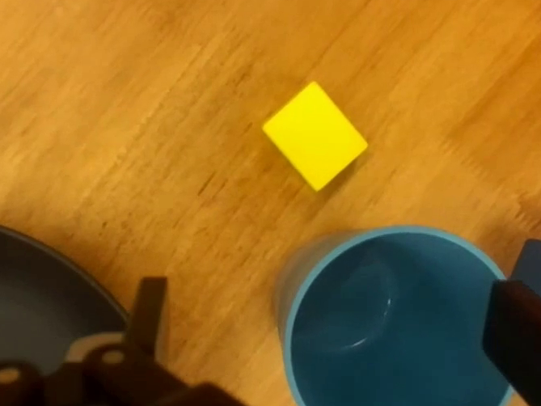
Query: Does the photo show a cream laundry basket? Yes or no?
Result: No.
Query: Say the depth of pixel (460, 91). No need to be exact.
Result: 28 cm.
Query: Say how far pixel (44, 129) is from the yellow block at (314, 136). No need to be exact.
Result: 12 cm.
